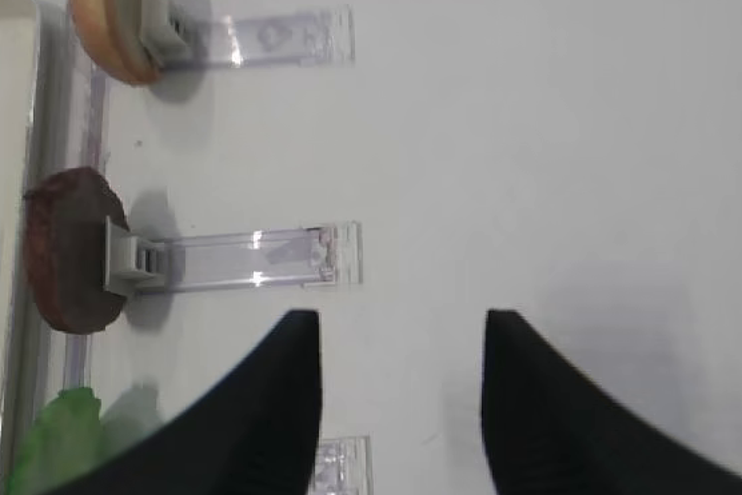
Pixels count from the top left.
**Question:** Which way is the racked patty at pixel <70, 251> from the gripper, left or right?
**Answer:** Left for the racked patty at pixel <70, 251>.

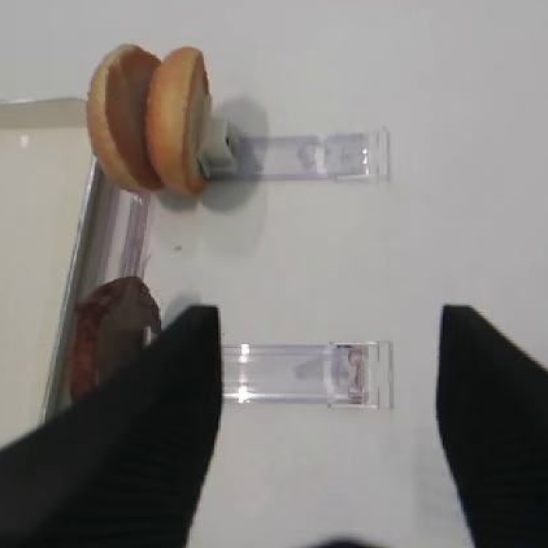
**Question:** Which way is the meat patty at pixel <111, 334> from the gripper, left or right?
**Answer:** Left for the meat patty at pixel <111, 334>.

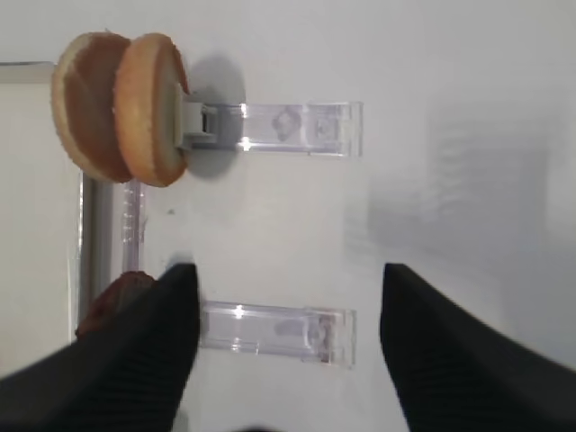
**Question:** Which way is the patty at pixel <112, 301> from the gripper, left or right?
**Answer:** Left for the patty at pixel <112, 301>.

